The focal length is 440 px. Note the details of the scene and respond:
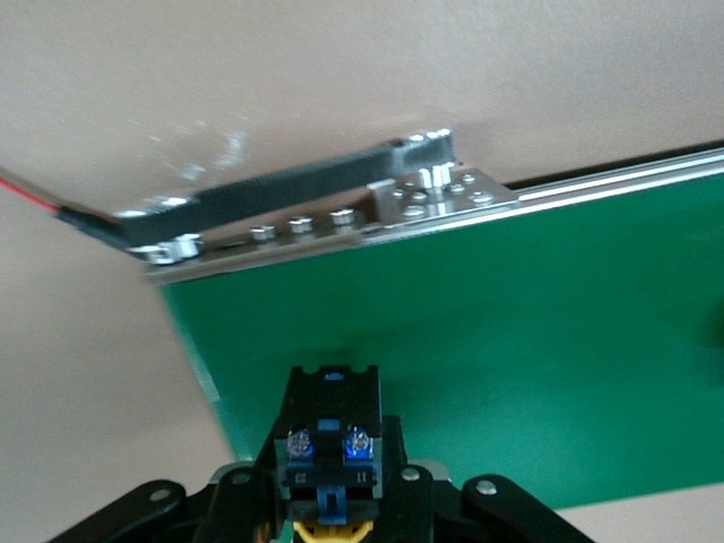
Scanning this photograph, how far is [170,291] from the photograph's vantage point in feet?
0.518

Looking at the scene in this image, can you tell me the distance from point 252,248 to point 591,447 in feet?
0.542

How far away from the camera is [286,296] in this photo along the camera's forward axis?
6.26 inches

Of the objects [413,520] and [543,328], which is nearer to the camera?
[413,520]

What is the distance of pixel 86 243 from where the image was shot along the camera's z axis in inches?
8.59

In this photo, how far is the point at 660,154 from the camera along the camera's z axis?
21.2 centimetres

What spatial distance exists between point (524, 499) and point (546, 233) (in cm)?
8.7

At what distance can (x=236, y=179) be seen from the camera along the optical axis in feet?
0.683

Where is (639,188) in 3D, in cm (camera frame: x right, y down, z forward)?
(9.2, -3.0, 14.7)

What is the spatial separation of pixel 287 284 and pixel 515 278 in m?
0.082

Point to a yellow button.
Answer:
(334, 532)

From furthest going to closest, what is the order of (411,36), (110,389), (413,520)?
(110,389)
(411,36)
(413,520)

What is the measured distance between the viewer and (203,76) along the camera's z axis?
0.623 ft

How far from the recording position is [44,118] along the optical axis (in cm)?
19.4

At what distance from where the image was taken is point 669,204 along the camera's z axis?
0.488 feet

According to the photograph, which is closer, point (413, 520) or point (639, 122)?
point (413, 520)

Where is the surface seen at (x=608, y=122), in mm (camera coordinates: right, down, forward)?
(114, -72, 204)

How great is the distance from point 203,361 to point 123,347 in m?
0.101
